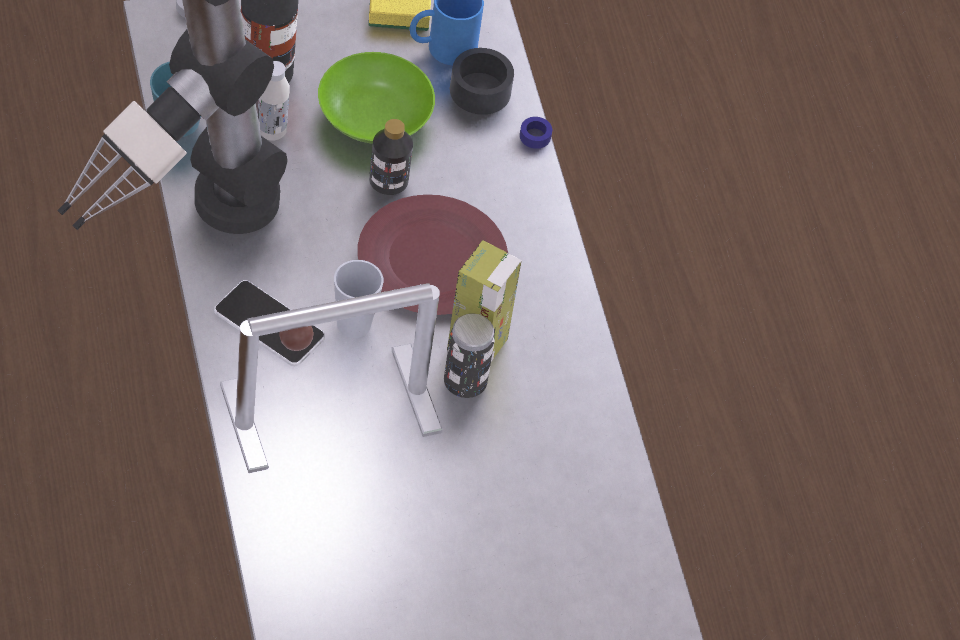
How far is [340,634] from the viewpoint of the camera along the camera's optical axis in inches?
165.11

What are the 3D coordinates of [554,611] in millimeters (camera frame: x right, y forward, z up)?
(105, 4249, -409)

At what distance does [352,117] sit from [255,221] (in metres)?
0.278

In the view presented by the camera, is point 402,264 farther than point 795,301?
No

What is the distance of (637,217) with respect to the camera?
5839 millimetres

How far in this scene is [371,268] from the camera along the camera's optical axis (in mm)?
4446

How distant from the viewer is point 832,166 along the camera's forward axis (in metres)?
5.964

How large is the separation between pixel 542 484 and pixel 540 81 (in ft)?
5.892

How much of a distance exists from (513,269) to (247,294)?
1.406 feet

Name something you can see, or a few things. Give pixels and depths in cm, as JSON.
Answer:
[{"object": "bowl", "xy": [375, 94], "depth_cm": 477.8}, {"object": "mug", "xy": [451, 28], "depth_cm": 476.7}]

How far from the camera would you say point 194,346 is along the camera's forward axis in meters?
4.463

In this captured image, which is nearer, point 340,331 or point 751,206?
point 340,331

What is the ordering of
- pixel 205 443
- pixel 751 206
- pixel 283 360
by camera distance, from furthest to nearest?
pixel 751 206
pixel 205 443
pixel 283 360

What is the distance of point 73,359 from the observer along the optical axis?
5.514 metres

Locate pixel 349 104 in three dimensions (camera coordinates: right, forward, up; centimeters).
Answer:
(-20.5, 476.1, 33.9)

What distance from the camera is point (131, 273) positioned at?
18.513ft

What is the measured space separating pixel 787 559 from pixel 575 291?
102.6 centimetres

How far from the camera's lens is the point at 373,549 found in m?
4.281
